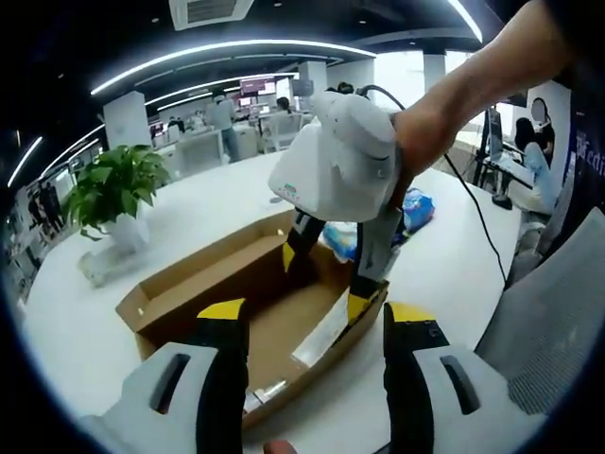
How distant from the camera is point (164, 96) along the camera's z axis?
12.903 ft

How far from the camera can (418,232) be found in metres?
0.419

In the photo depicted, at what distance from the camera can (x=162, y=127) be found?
166.18 inches

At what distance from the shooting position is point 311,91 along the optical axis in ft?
11.340

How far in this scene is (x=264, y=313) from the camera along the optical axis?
0.279 m

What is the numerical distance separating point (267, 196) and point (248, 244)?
0.818 ft

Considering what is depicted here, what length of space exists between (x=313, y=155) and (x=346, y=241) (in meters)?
0.258

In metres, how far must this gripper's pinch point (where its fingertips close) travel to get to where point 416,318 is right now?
0.070

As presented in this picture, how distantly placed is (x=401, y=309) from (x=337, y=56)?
23.084 ft

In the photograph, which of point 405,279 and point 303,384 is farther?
point 405,279

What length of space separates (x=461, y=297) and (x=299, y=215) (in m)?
0.310

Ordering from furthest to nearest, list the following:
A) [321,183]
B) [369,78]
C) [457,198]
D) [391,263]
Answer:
1. [369,78]
2. [457,198]
3. [391,263]
4. [321,183]

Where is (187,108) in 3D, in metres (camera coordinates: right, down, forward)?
(-3.838, -3.468, 4.657)

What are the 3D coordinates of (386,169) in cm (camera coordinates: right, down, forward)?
(3.8, -2.5, 9.4)

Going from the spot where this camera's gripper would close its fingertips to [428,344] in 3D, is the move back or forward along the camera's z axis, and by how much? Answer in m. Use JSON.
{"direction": "back", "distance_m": 0.064}

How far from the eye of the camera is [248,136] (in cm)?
288.8

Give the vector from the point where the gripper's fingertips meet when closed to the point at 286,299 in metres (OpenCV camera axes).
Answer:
(-0.036, 0.075, 0.176)

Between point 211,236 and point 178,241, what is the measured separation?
4.12 inches

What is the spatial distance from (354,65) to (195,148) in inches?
240.90

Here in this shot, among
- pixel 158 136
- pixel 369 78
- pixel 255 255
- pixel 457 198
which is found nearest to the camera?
pixel 255 255

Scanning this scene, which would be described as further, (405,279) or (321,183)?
(405,279)

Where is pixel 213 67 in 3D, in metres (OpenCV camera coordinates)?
(-2.724, -4.232, 3.877)

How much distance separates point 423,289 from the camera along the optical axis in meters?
0.289

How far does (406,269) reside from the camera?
1.096 feet

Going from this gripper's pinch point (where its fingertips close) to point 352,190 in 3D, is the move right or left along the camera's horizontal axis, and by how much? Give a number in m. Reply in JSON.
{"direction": "right", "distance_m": 0.025}

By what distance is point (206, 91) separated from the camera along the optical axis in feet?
15.346

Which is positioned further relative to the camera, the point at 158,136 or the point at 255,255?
the point at 158,136
